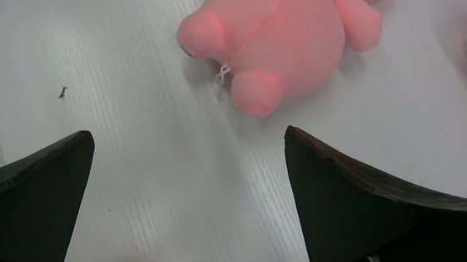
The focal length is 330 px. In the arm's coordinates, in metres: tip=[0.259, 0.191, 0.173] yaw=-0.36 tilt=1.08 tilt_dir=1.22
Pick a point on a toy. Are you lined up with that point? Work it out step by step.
Toy: at (277, 19)
Going straight down, the gripper lands at: (198, 150)
Gap right in the image ≈ 0.058 m
Gap up in the image ≈ 0.086 m
Image right, in the arm's axes = (cos(yaw), sin(yaw)) = (cos(-0.36), sin(-0.36)) = (0.936, -0.352)
Image up, in the arm's axes = (-sin(yaw), cos(yaw)) = (0.352, 0.936)
Move = gap right × image right + gap up × image up = 0.058 × (0.936, -0.352) + 0.086 × (0.352, 0.936) = (0.085, 0.060) m
Goal = tip + move = (0.259, 0.191) + (0.085, 0.060) = (0.344, 0.251) m
Distance to move = √(0.085² + 0.060²) = 0.104 m
Lined up (within 0.02 m)? 0.104 ≥ 0.02, so no
